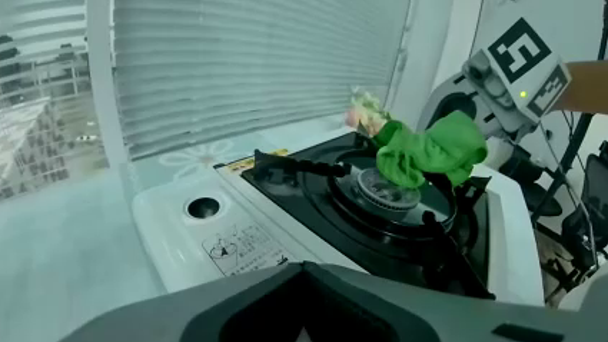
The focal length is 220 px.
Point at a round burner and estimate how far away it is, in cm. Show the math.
Pixel: (381, 192)
Opposite edges: (357, 177), (414, 207)
Apparent size = √((414 - 357)² + (207 - 177)²) = 64 px
Actual size ≈ 6.3 cm
Depth = focal length · actual size / apparent size = 220 · 6.3 / 64 = 21.7 cm
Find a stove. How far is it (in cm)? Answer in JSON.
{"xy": [321, 203], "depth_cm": 17.3}
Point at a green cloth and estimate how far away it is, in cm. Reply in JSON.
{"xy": [451, 146], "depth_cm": 19.5}
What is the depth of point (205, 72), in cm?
37.5
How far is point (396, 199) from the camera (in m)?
0.20
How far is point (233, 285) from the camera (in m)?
0.08
